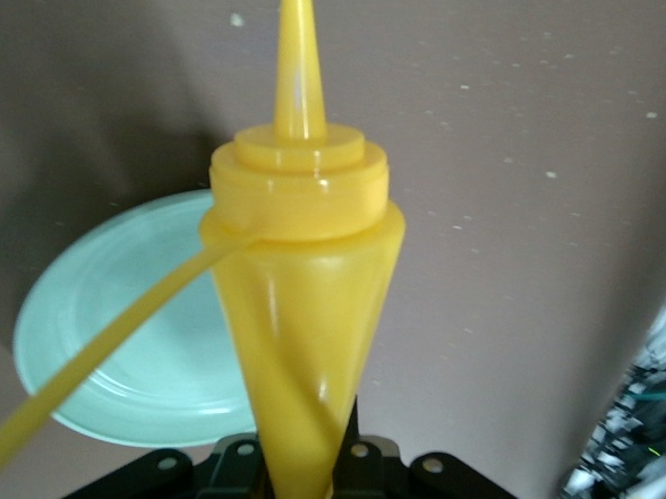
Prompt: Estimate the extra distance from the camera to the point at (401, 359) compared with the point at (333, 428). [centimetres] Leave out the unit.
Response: 27.3

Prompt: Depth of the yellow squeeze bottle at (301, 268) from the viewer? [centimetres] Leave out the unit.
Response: 8.5

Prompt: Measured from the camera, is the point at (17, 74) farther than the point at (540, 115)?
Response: No.

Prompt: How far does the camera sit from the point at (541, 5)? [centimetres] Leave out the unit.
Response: 23.3

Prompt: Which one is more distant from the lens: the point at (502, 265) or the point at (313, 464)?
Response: point at (502, 265)

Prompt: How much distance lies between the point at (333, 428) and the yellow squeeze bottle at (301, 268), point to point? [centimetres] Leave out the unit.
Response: 4.7

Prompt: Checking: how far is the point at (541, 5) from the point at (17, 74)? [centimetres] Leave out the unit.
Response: 25.0

